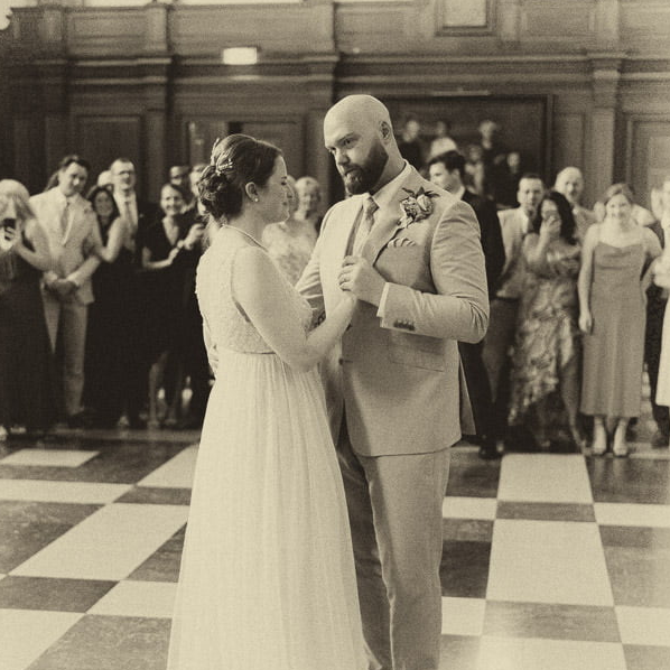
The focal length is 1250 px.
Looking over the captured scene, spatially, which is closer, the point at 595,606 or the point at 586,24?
the point at 595,606

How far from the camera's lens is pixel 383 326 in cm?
281

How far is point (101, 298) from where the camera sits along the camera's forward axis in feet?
25.2

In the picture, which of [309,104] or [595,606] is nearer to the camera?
[595,606]

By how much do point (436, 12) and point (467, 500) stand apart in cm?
658

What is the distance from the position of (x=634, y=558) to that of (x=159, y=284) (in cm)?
382

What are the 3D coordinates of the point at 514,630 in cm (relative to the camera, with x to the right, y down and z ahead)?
(57, 93, 393)

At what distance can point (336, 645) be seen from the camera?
2862 millimetres

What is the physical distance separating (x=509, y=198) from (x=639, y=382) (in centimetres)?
403

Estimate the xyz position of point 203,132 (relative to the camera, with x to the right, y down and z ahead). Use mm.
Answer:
(-1234, -1893, 11718)

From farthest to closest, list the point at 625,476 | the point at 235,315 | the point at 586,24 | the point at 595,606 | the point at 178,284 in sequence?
the point at 586,24, the point at 178,284, the point at 625,476, the point at 595,606, the point at 235,315

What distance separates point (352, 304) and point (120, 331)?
16.6 feet

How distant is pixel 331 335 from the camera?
2.87 metres

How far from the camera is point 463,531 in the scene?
5223 millimetres

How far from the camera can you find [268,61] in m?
11.4

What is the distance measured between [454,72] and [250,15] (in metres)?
1.97

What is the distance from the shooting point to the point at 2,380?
7.22 m

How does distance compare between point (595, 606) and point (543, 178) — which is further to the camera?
point (543, 178)

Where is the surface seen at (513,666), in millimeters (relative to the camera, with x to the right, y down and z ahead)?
(520, 963, 3605)

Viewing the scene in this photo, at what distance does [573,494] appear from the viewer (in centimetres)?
596

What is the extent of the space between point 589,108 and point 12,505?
7278 mm

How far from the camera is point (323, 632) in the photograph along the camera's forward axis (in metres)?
2.86

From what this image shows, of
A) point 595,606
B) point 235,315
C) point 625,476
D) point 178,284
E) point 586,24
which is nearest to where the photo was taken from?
point 235,315
